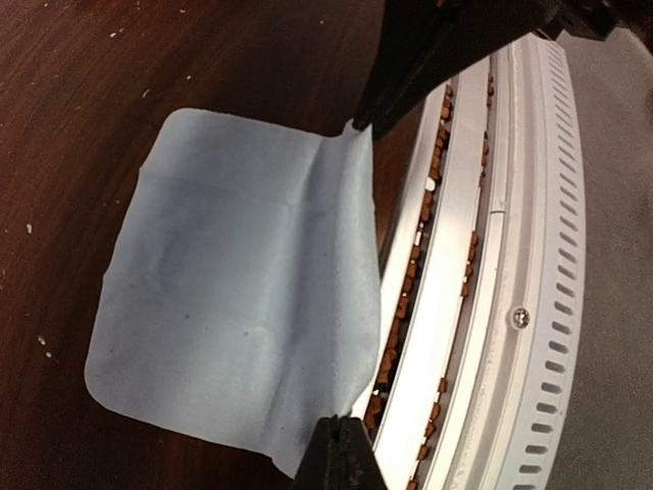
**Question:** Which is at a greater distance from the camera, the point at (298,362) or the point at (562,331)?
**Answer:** The point at (562,331).

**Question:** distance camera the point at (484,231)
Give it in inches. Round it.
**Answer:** 7 inches.

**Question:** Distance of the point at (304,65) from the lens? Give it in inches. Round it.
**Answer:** 6 inches.

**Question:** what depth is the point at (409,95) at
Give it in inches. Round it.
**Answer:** 4 inches.

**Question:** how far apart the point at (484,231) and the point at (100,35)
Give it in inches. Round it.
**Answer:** 10 inches.

